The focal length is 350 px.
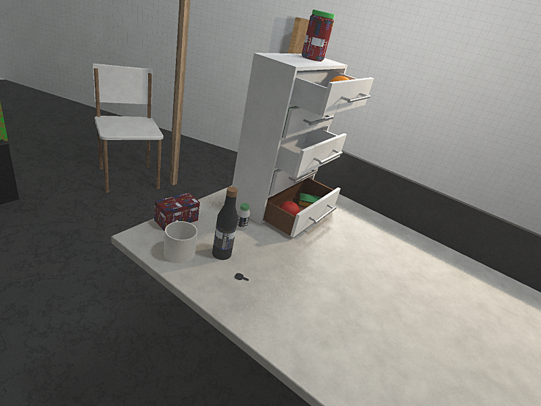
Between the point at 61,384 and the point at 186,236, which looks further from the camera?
the point at 61,384

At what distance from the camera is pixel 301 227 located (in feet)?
4.014

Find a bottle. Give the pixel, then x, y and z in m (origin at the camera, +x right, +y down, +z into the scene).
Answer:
(226, 227), at (-0.126, 0.068, 0.985)

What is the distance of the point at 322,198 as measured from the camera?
4.227 ft

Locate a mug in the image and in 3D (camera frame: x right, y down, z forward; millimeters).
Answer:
(180, 247), at (-252, 124, 969)

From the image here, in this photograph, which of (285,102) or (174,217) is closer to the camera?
(285,102)

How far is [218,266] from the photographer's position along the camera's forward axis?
1.022 m

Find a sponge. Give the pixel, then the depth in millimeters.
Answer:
(307, 199), 1394 millimeters

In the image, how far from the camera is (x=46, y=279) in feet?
6.105

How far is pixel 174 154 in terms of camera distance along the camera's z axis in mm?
2789

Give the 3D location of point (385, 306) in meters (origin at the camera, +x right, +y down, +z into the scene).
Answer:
(0.339, 0.303, 1.020)

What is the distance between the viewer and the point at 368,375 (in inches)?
31.86

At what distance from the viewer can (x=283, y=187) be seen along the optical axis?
124.1cm

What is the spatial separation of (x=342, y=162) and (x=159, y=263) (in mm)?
904

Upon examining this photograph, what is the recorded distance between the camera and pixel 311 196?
1.425m

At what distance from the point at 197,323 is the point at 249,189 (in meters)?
0.950

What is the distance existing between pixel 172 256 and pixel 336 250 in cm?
55.5

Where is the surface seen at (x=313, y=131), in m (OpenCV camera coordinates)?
(0.170, -0.282, 1.372)

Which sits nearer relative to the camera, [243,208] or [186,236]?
[186,236]

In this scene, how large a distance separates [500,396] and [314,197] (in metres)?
0.848

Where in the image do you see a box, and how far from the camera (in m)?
(176, 210), 1.101 m
